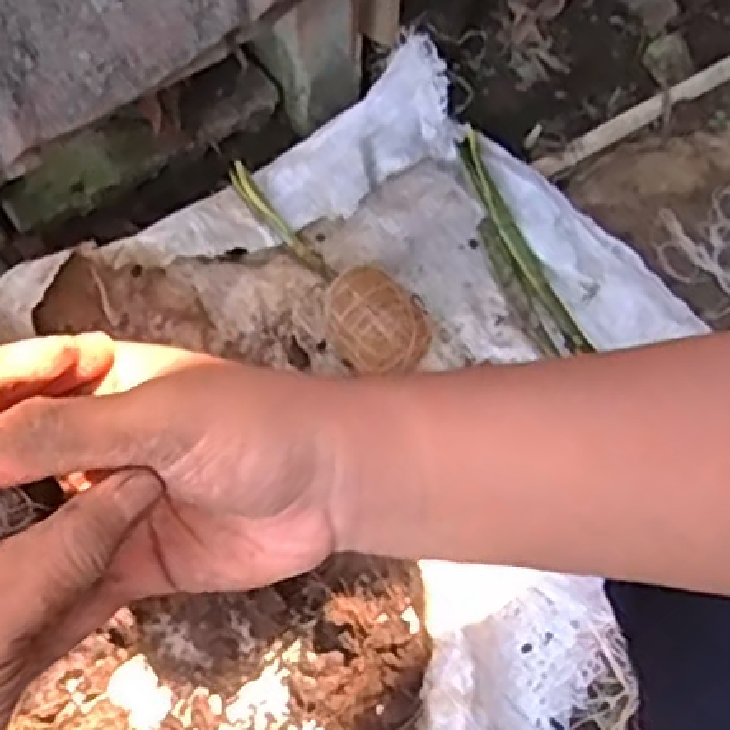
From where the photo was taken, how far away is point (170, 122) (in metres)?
0.866

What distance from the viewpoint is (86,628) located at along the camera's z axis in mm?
310

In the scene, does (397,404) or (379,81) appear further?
(379,81)

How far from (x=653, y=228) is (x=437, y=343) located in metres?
0.239

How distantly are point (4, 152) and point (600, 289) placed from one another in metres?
0.520

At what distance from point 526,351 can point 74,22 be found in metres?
0.462

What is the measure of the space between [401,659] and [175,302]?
373 mm

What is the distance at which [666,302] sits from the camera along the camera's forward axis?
2.873 ft

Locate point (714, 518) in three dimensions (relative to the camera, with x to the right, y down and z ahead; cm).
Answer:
(10.6, 4.8, 30.7)

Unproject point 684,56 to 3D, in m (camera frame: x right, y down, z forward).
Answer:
(0.309, -0.298, 1.023)

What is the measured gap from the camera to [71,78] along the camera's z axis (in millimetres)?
620

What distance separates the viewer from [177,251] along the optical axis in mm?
833

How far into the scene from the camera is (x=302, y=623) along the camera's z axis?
0.729 meters

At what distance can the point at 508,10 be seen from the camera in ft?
3.468

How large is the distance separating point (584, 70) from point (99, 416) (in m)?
0.870

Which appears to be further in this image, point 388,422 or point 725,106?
point 725,106

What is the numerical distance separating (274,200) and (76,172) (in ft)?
0.604

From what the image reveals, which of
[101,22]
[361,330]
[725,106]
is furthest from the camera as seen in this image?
[725,106]

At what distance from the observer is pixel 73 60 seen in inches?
24.16

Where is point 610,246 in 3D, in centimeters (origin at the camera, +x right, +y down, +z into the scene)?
(21.8, -10.4, 91.9)

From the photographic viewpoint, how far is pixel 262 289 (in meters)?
0.865

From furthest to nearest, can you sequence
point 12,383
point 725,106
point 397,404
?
point 725,106, point 397,404, point 12,383
